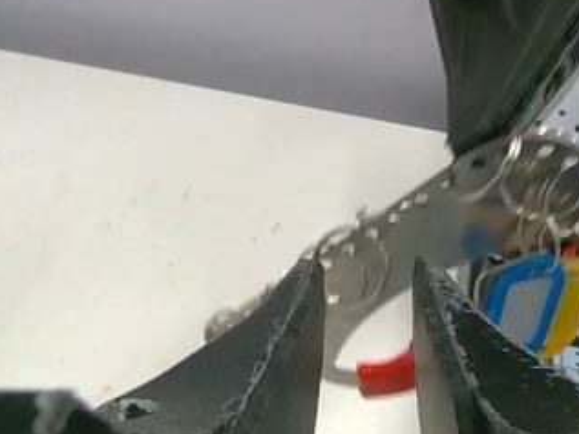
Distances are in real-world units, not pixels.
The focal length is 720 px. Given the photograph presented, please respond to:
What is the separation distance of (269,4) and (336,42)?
0.086 meters

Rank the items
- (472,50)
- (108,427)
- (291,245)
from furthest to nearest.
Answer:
(291,245) → (472,50) → (108,427)

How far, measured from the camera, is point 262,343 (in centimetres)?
9.9

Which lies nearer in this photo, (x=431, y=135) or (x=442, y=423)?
(x=442, y=423)

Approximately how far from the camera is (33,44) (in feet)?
3.028

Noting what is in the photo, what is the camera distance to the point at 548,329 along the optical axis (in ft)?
0.639

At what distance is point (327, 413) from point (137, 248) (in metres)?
0.224

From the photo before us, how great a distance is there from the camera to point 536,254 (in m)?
0.185

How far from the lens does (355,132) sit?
2.531ft

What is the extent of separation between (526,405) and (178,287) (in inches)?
21.19

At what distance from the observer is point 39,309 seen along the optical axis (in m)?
0.579

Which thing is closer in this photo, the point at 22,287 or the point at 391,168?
the point at 22,287

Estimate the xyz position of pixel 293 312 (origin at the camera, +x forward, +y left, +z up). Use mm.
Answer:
(110, -1, -14)

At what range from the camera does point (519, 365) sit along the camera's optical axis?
88 millimetres

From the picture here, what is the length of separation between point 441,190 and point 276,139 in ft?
1.892

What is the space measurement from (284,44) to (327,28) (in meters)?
0.059

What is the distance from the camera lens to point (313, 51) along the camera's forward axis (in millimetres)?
816

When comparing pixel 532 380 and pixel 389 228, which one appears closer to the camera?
pixel 532 380

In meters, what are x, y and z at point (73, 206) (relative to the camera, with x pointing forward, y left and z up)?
(0.666, 0.191, 0.010)

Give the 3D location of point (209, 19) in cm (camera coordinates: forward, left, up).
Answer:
(82.7, 9.1, 22.7)

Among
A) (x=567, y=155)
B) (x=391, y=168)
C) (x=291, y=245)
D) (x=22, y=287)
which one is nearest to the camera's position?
(x=567, y=155)

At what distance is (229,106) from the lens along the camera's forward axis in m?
0.797

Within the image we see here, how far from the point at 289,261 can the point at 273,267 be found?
0.016m
